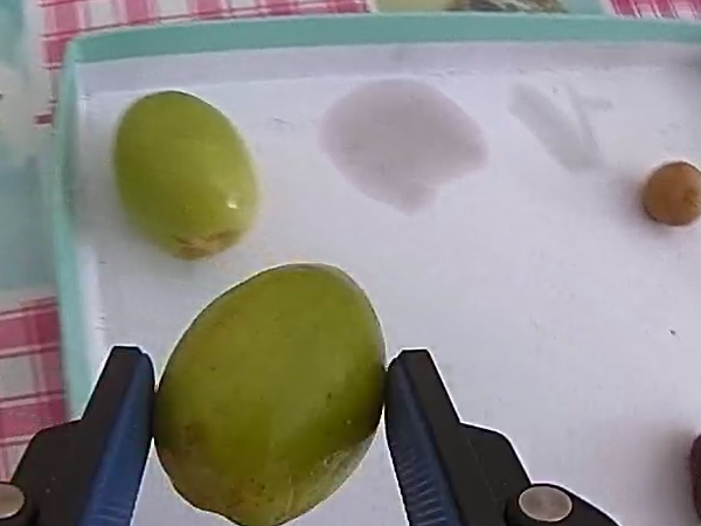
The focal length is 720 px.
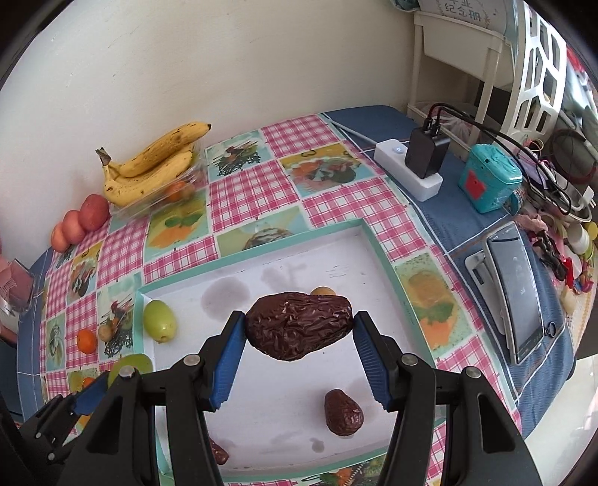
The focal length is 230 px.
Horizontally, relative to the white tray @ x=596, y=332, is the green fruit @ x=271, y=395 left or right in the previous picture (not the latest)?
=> left
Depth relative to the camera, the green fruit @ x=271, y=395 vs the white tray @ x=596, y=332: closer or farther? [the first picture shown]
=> closer
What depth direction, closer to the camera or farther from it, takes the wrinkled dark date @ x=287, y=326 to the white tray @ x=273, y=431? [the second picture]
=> farther
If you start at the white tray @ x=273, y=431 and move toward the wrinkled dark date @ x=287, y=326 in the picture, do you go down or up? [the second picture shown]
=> up
